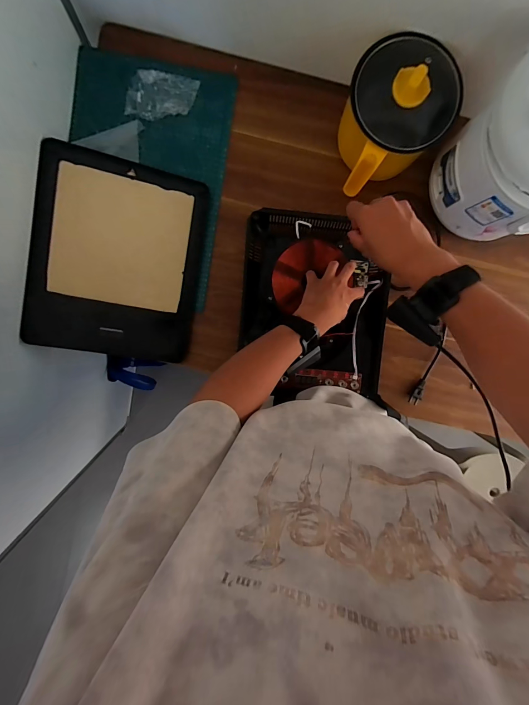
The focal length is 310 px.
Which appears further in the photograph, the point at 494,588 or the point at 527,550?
the point at 527,550

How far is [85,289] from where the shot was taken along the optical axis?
0.567 metres

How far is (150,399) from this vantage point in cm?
142.8

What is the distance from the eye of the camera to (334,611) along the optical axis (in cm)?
18.1

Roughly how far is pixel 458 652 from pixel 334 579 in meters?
0.067

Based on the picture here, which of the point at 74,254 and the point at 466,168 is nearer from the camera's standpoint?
the point at 466,168

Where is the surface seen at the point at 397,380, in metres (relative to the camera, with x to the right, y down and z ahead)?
(0.280, 0.059, 0.655)

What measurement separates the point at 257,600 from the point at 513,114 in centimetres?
61.9

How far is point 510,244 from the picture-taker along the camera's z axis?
2.117 ft

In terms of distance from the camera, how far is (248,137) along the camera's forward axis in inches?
24.11

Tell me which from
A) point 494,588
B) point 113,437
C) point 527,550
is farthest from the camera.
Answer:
point 113,437

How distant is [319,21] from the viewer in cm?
56.9

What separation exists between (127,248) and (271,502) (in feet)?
1.743

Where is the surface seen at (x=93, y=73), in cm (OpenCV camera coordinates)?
(-32.9, -53.6, 60.0)

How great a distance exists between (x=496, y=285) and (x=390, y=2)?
0.544 m

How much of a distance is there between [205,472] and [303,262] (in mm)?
430

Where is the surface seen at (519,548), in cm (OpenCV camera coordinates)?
(18.5, 14.2, 22.6)

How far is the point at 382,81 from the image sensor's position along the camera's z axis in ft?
1.787

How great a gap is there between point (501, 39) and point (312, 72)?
309mm

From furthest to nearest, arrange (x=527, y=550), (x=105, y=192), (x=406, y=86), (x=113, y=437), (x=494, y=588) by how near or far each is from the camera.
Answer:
(x=113, y=437) → (x=105, y=192) → (x=406, y=86) → (x=527, y=550) → (x=494, y=588)

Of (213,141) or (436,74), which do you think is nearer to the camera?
(436,74)

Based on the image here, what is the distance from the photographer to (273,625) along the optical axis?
172mm

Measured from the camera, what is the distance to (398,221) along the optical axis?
358 millimetres
